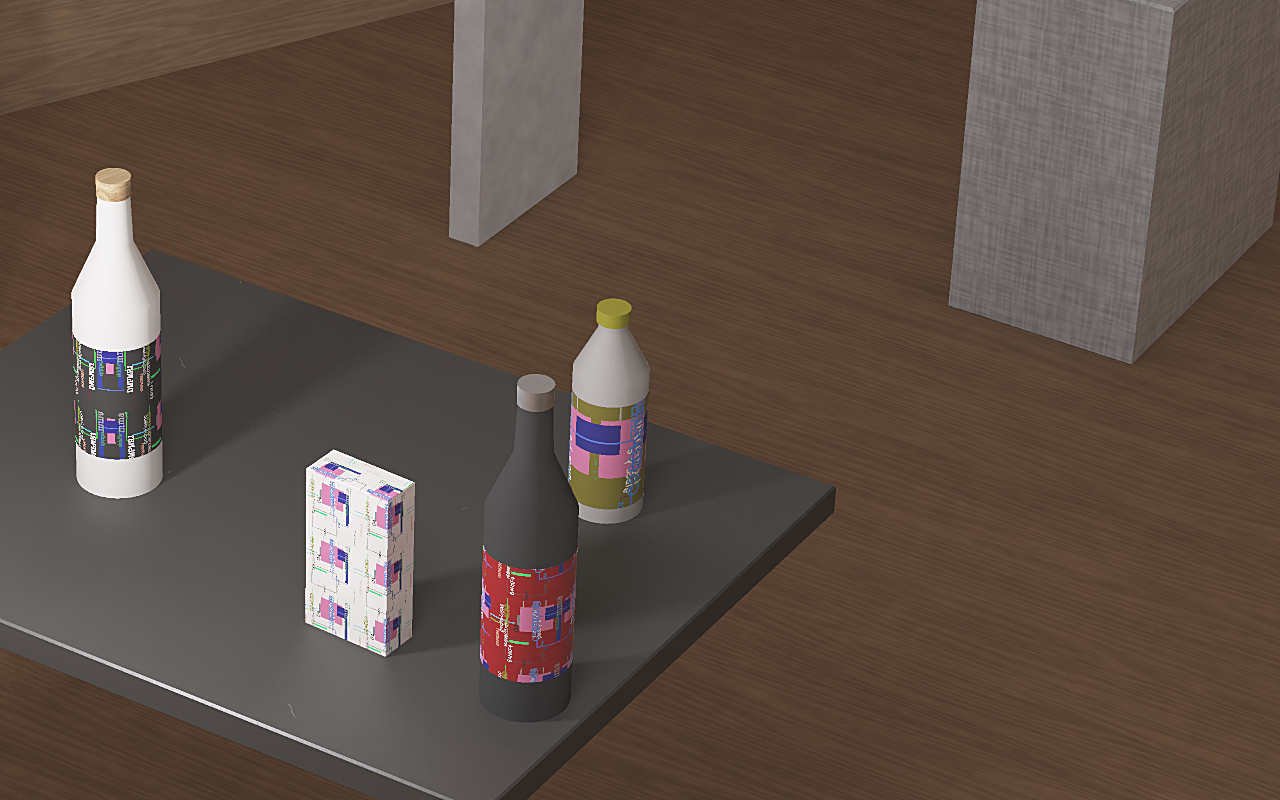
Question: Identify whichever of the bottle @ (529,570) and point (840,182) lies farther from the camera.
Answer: point (840,182)

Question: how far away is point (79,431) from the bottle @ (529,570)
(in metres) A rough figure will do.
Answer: 0.5m

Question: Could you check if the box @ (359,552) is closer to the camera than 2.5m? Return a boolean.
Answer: false

